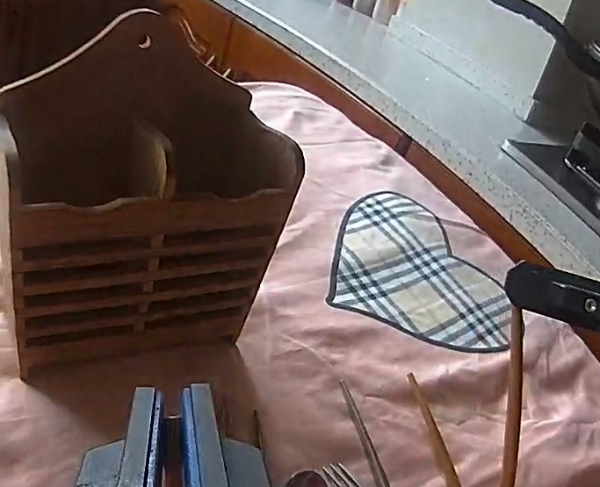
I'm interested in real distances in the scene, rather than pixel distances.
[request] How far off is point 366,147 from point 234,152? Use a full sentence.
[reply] Point 234,152 and point 366,147 are 35.5 cm apart.
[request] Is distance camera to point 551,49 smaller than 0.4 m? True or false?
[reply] False.
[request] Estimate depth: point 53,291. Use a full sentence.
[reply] The z-distance from the camera to point 53,291 is 23.8 cm.
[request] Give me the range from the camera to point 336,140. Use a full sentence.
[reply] The z-distance from the camera to point 336,140 is 63.3 cm.
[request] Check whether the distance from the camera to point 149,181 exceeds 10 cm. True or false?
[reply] True.
